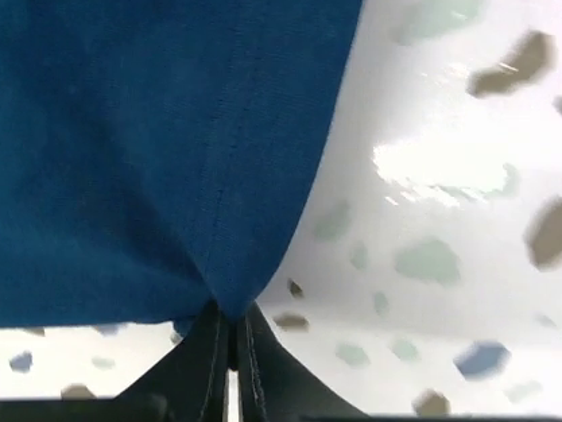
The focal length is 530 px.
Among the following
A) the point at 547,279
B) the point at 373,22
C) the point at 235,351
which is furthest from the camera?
the point at 547,279

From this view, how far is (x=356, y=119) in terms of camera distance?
13.9 cm

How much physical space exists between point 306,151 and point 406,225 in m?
0.035

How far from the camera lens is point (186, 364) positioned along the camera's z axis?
0.093 m

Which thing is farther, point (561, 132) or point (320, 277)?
point (320, 277)

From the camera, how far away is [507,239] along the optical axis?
15.0cm

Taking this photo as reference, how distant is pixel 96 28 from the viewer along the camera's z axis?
134 mm

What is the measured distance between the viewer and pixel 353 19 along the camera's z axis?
0.129 m

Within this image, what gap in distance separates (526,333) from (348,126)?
84 mm

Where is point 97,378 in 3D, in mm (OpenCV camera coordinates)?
(-65, 60, 181)

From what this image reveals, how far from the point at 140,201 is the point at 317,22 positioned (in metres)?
0.067

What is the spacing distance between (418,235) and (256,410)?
0.091m

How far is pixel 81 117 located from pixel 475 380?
144 millimetres

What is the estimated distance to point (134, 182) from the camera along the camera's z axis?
0.148 m

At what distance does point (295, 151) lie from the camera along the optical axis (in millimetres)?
141

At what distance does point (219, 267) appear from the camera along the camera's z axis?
0.473 ft

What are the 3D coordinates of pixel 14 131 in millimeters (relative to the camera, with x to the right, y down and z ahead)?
(-73, -22, 141)

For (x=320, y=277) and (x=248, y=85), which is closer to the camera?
(x=248, y=85)

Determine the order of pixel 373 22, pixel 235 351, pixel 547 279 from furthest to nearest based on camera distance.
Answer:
pixel 547 279, pixel 373 22, pixel 235 351

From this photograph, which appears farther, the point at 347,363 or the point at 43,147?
the point at 347,363

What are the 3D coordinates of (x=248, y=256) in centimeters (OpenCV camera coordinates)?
(-0.9, 1.3, 14.7)

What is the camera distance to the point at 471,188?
14.5 cm
